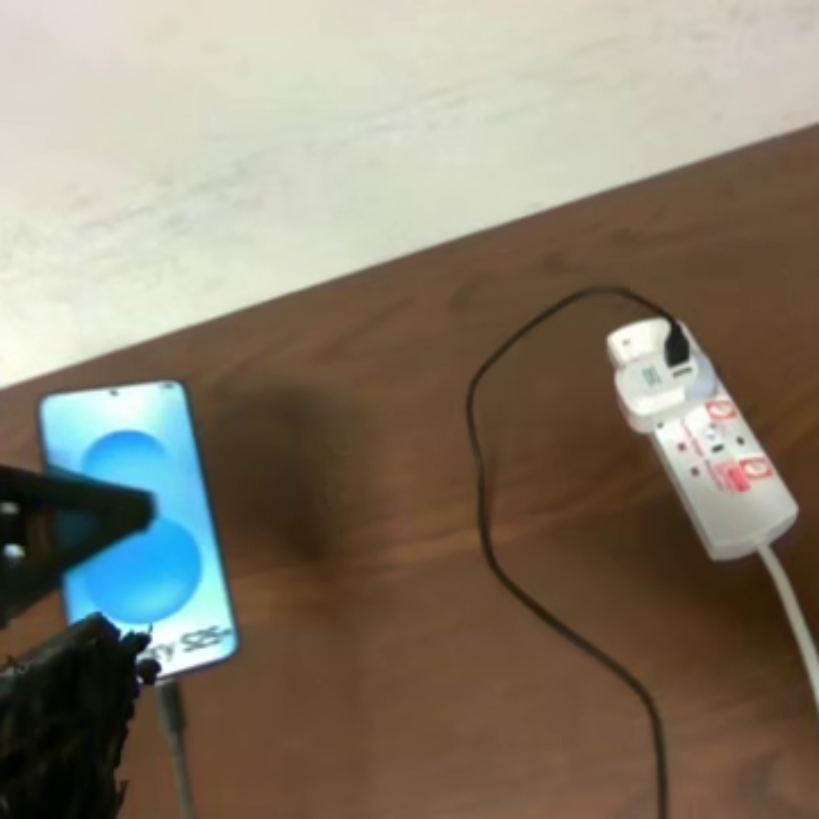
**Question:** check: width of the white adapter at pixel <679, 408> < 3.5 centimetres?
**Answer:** No

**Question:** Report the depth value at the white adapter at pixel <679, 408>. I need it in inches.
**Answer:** 20.9

